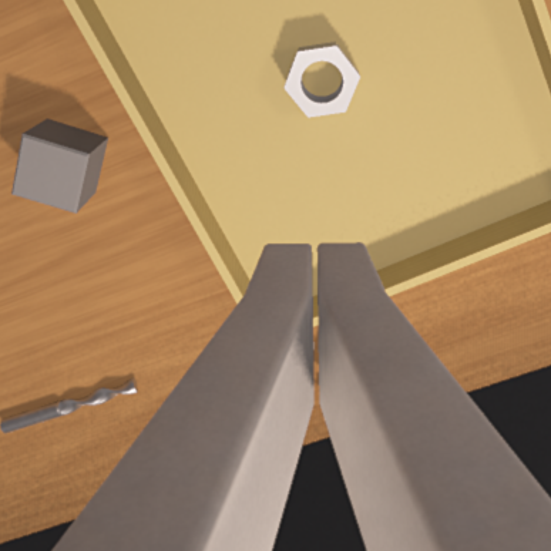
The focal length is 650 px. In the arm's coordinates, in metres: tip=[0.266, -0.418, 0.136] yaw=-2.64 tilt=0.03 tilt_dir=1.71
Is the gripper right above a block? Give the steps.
Block: at (59, 165)
Spot straight below the gripper: (317, 89)
Gap right in the image ≈ -0.125 m
Gap up in the image ≈ -0.028 m
Image right, in the arm's axes = (cos(yaw), sin(yaw)) = (cos(-2.64), sin(-2.64)) = (-0.877, -0.481)
Image up, in the arm's axes = (-sin(yaw), cos(yaw)) = (0.481, -0.877)
Move = gap right * image right + gap up * image up = -0.125 * (-0.877, -0.481) + (-0.028) * (0.481, -0.877) = (0.096, 0.085) m
Target = tip + move = (0.266, -0.418) + (0.096, 0.085) = (0.362, -0.333) m
Distance to move = sqrt(0.096^2 + 0.085^2) = 0.128 m
Lined up (within 0.02 m)? 0.128 >= 0.02, so no
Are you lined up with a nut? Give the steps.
Nut: at (325, 101)
Spot straight below the gripper: (317, 89)
Gap right in the image ≈ 0.004 m
Gap up in the image ≈ -0.003 m
Image right, in the arm's axes = (cos(yaw), sin(yaw)) = (cos(-2.64), sin(-2.64)) = (-0.877, -0.481)
Image up, in the arm's axes = (-sin(yaw), cos(yaw)) = (0.481, -0.877)
Move = gap right * image right + gap up * image up = 0.004 * (-0.877, -0.481) + (-0.003) * (0.481, -0.877) = (-0.005, 0.001) m
Target = tip + move = (0.266, -0.418) + (-0.005, 0.001) = (0.261, -0.417) m
Distance to move = sqrt((-0.005)^2 + 0.001^2) = 0.005 m
Lined up (within 0.02 m)? 0.005 < 0.02, so yes
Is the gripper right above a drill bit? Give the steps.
Drill bit: at (64, 406)
Spot straight below the gripper: (317, 89)
Gap right in the image ≈ -0.157 m
Gap up in the image ≈ -0.190 m
Image right, in the arm's axes = (cos(yaw), sin(yaw)) = (cos(-2.64), sin(-2.64)) = (-0.877, -0.481)
Image up, in the arm's axes = (-sin(yaw), cos(yaw)) = (0.481, -0.877)
Move = gap right * image right + gap up * image up = -0.157 * (-0.877, -0.481) + (-0.190) * (0.481, -0.877) = (0.046, 0.242) m
Target = tip + move = (0.266, -0.418) + (0.046, 0.242) = (0.312, -0.176) m
Distance to move = sqrt(0.046^2 + 0.242^2) = 0.246 m
Lined up (within 0.02 m)? 0.246 >= 0.02, so no
